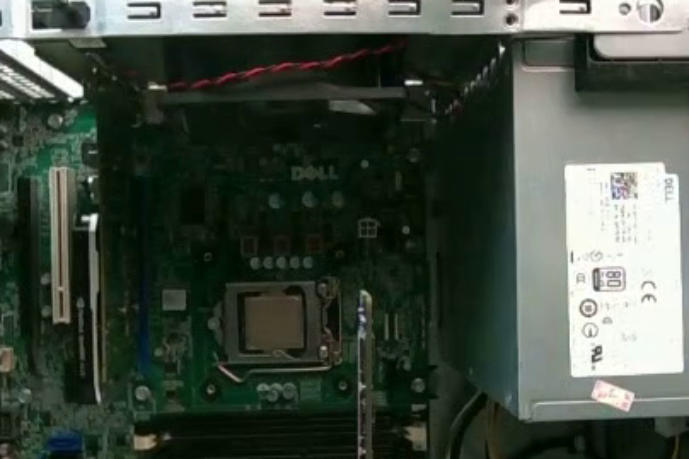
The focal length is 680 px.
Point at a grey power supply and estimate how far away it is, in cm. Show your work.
Pixel: (585, 255)
Endpoints: (587, 92), (587, 418)
Size in pixels = 418 - 92 = 326 px
True size ≈ 11.9 cm
Depth = focal length · true size / size in pixels = 680 · 11.9 / 326 = 24.8 cm
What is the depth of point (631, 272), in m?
0.247
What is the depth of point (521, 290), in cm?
24.6
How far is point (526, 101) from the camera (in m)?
0.246
